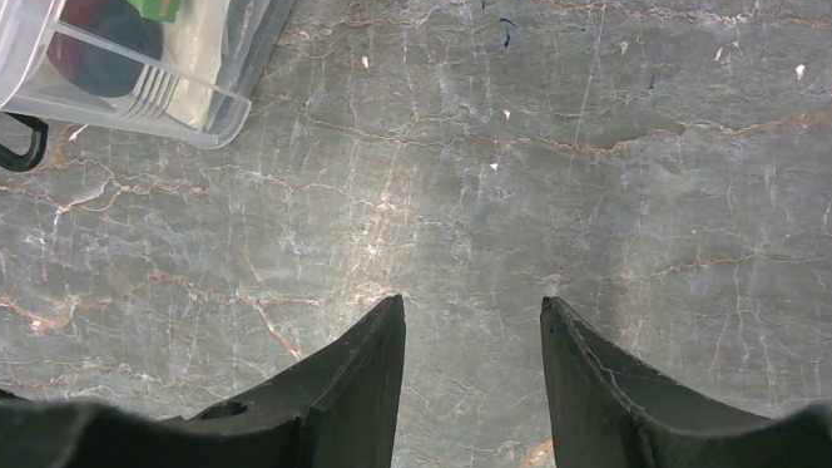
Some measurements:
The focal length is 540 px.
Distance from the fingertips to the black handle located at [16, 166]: nineteen centimetres.
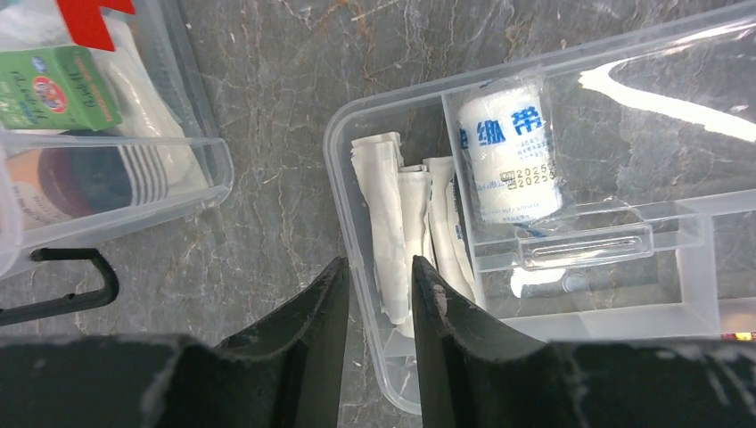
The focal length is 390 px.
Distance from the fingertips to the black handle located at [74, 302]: fourteen centimetres.
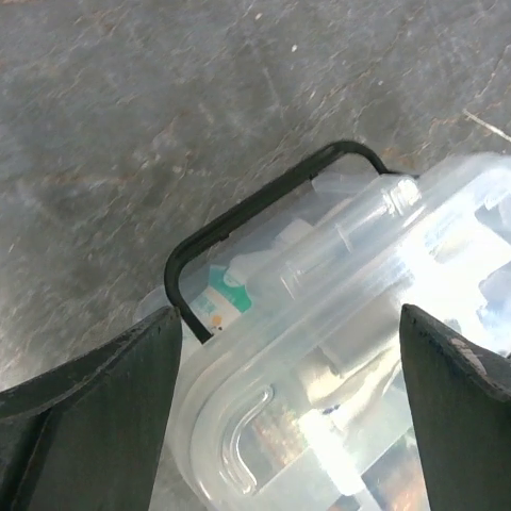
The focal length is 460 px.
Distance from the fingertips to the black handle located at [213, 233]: twelve centimetres.
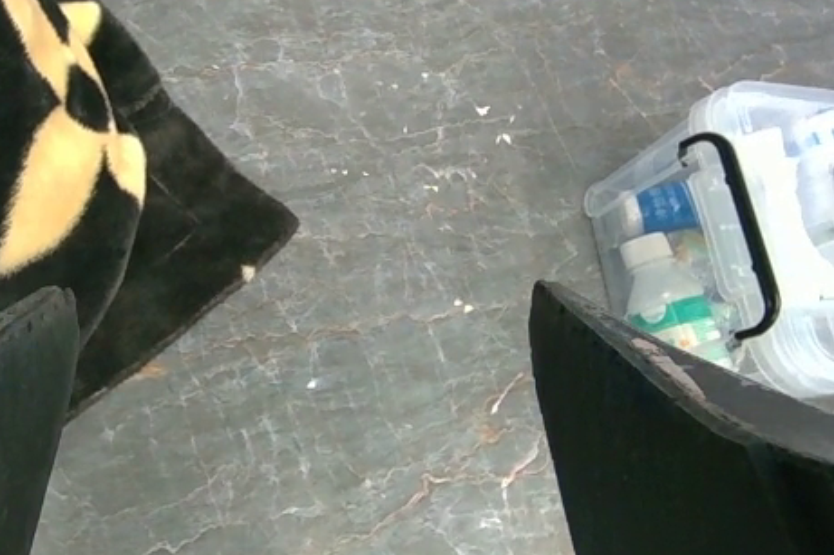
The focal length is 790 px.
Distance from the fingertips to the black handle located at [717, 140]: thirty-four centimetres.
